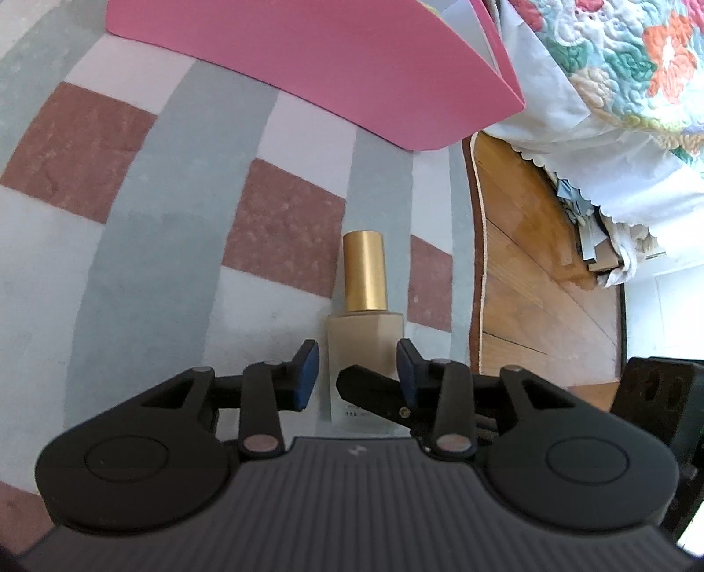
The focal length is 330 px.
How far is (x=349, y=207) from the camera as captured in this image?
214 millimetres

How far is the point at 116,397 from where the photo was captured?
0.107 m

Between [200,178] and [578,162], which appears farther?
[578,162]

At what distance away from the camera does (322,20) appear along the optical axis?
14.0cm

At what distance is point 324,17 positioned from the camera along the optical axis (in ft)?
0.454

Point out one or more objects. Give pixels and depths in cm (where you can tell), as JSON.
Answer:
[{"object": "pink box", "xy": [352, 75], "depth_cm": 18.3}, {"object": "checked rug", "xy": [176, 247], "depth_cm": 13.9}, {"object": "floral quilt", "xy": [638, 66]}, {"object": "wooden floor", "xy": [528, 273], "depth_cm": 40.8}]

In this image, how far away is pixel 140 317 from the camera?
12.2 centimetres

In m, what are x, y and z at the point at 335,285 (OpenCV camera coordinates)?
(-0.011, 0.007, 0.194)

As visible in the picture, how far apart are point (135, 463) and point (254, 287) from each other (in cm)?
11.9

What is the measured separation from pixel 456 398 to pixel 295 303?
11.4cm

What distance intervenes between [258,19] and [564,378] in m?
0.621

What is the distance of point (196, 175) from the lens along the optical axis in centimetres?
15.1

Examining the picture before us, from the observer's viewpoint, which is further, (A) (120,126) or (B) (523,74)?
(B) (523,74)

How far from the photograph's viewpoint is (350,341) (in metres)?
0.154

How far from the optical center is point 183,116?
0.150 meters

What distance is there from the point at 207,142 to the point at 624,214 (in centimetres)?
66.2

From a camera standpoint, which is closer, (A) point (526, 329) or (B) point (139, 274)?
(B) point (139, 274)

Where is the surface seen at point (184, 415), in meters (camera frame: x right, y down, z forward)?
(-0.040, 0.033, 0.065)
